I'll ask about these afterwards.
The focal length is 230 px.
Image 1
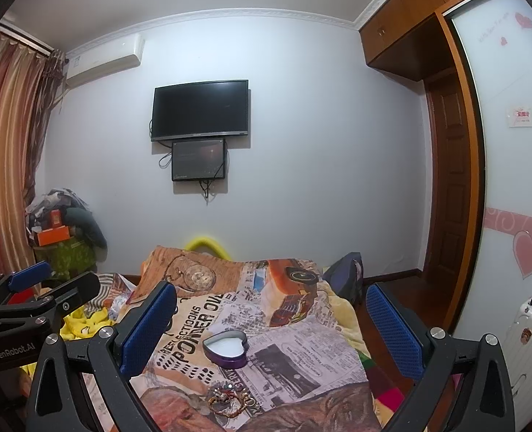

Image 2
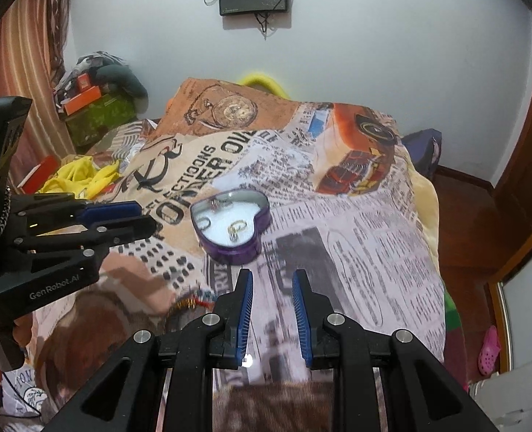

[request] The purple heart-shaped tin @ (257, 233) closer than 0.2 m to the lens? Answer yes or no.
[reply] No.
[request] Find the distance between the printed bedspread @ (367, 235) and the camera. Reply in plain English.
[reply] About 0.26 m from the camera.
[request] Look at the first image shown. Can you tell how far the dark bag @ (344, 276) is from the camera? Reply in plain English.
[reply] 1.53 m from the camera.
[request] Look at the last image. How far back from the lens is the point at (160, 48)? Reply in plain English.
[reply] Around 1.11 m.
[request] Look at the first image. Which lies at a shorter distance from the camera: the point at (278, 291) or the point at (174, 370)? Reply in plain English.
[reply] The point at (174, 370) is in front.
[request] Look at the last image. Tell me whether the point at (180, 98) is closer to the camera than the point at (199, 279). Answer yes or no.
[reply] No.
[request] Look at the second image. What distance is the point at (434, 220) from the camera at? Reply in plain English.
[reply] The depth is 0.39 m.
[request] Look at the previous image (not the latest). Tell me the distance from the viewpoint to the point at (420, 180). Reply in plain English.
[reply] Roughly 1.78 m.
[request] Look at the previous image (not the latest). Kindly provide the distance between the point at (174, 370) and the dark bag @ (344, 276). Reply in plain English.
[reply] Roughly 1.42 m.
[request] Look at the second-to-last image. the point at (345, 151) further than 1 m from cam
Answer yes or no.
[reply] Yes.
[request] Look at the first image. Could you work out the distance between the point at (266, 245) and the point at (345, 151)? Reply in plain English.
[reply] Around 0.98 m.
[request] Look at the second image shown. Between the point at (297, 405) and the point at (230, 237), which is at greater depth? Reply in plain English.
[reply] Looks like the point at (230, 237).
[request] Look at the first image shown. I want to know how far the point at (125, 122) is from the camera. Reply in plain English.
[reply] It's 1.45 m away.
